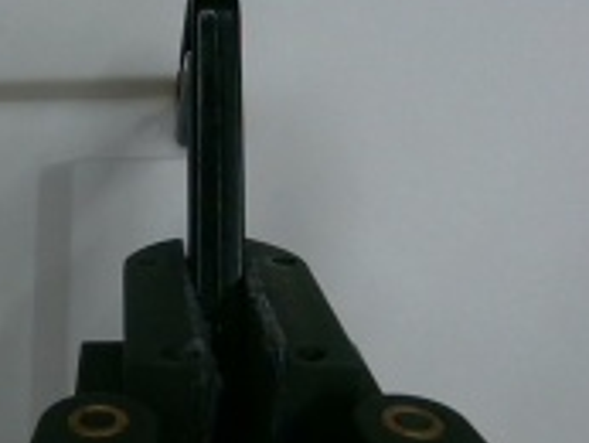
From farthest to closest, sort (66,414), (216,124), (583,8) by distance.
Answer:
(583,8) > (216,124) > (66,414)

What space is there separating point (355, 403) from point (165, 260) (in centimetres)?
4.1

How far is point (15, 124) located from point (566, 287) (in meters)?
0.138

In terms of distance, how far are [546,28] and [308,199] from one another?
7.3 centimetres

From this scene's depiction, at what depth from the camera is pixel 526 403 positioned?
6.98 inches

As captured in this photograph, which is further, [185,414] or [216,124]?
[216,124]

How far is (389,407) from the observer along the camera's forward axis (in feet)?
0.256

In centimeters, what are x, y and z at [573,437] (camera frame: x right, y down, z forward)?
(6.0, 4.8, 17.7)

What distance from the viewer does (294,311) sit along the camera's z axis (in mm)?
92

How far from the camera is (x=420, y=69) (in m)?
0.191

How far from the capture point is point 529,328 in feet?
0.595

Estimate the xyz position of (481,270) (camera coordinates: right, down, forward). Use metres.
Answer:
(0.042, 0.012, 0.183)

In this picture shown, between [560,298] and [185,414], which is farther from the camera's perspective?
[560,298]

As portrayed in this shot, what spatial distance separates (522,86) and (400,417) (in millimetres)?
135

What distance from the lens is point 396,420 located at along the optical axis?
0.252 ft

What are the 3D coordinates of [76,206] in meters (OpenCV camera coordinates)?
(-0.054, -0.004, 0.179)

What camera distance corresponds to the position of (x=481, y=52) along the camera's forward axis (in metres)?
0.195

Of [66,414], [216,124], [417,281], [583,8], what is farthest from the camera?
[583,8]

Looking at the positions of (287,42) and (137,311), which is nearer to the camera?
(137,311)

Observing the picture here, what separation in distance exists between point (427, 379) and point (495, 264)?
3.2cm

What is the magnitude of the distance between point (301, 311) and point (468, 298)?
3.82 inches

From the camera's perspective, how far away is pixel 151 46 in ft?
0.603

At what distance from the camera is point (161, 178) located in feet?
0.602
